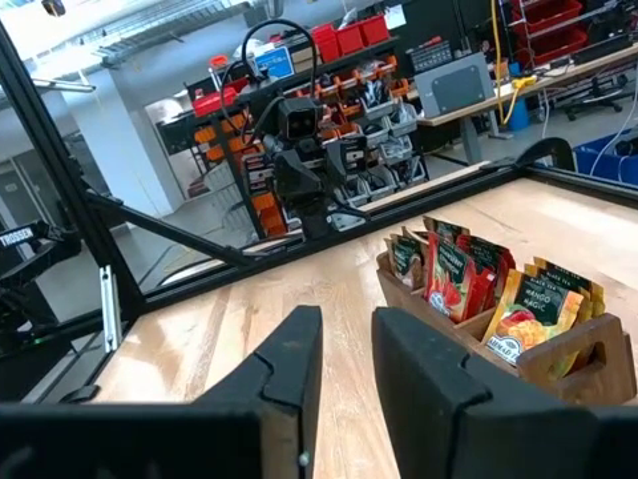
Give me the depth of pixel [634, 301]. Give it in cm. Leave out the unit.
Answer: 36.4
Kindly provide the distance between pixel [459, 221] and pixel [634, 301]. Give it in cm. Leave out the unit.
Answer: 29.7
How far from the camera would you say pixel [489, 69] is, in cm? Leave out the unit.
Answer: 233.0
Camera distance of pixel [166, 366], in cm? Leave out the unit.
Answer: 52.5
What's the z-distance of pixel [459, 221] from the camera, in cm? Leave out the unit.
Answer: 64.5
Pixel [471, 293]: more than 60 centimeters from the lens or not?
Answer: Nope
